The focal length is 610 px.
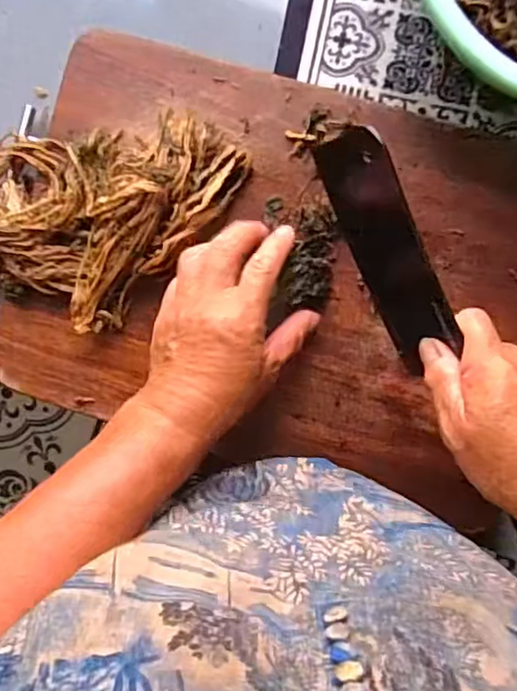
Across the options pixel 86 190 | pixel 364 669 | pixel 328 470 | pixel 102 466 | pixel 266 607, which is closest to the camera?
pixel 364 669

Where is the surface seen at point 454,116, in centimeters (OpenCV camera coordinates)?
(14.7, -17.2, 46.1)

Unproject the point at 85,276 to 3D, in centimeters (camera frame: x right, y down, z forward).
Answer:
(-12.3, -4.9, 42.9)

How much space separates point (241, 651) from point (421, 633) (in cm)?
7.7

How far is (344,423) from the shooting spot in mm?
452

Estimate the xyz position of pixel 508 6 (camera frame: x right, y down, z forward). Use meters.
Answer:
(0.169, -0.229, 0.414)

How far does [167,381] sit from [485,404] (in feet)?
0.594

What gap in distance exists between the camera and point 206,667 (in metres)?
0.232

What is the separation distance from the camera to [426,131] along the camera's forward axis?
432mm

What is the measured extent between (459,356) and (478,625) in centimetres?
14.2

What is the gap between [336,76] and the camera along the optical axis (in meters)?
0.463

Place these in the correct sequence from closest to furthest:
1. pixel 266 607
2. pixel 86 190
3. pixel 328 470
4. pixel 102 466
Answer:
pixel 266 607
pixel 102 466
pixel 328 470
pixel 86 190

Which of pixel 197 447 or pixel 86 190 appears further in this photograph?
pixel 86 190

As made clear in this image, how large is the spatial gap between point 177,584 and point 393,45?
40.5 centimetres

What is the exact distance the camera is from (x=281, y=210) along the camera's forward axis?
0.437 m

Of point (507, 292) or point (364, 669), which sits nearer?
point (364, 669)

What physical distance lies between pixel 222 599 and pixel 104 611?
5.2 cm

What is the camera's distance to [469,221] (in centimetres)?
43.6

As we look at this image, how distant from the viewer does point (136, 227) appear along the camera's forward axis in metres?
0.418

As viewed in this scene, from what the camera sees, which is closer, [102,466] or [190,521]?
[190,521]

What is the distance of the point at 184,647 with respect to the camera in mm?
239

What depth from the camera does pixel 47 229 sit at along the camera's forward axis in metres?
0.423

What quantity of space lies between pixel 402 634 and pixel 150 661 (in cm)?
10.4
